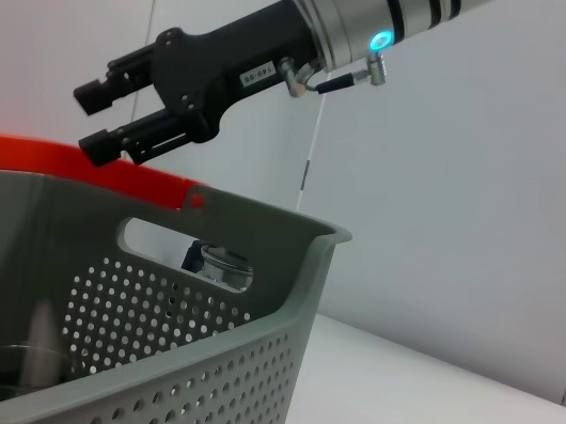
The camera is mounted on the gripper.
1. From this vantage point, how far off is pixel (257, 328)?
27.7 centimeters.
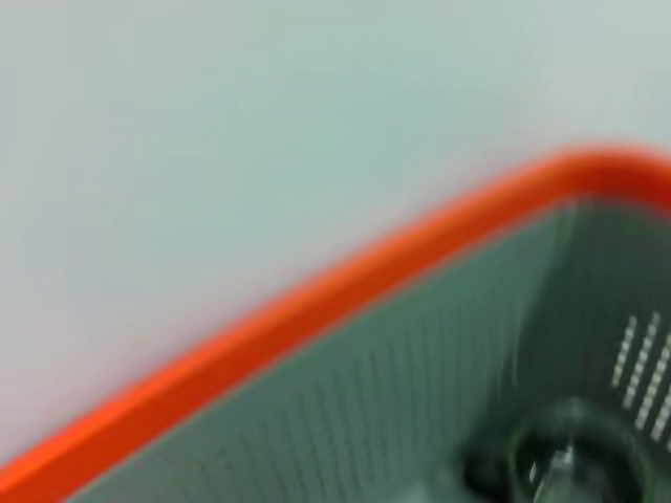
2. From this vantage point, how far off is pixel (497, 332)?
34.8 centimeters.
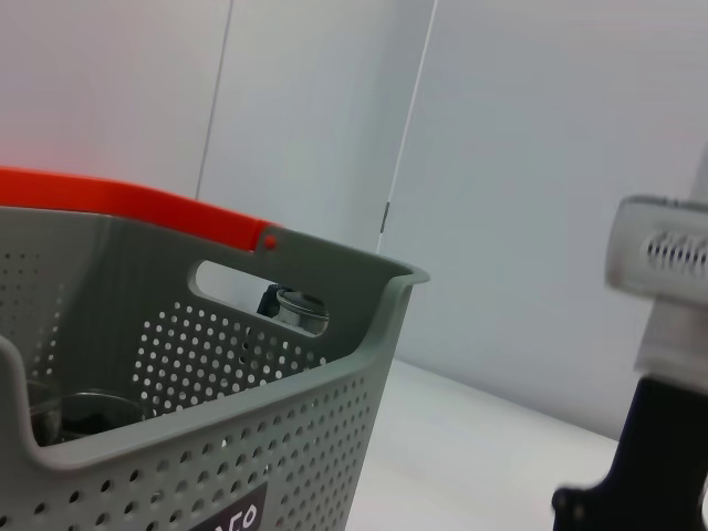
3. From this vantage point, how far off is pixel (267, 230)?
44.8 centimeters.
